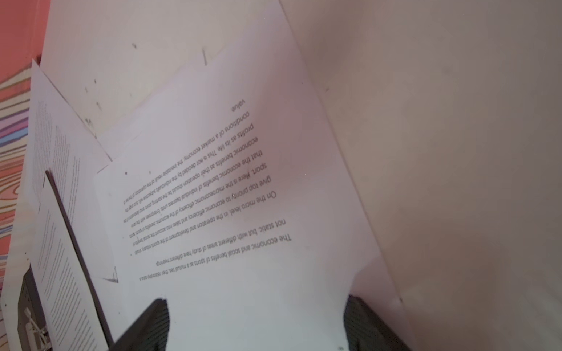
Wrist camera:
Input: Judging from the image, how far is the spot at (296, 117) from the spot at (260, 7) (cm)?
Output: approximately 5.1 cm
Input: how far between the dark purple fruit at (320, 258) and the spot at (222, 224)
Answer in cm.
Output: not visible
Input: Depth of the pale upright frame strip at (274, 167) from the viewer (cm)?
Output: not in view
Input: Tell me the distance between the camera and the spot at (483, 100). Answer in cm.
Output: approximately 7.6 cm
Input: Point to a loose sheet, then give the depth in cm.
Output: (238, 181), 12.5 cm
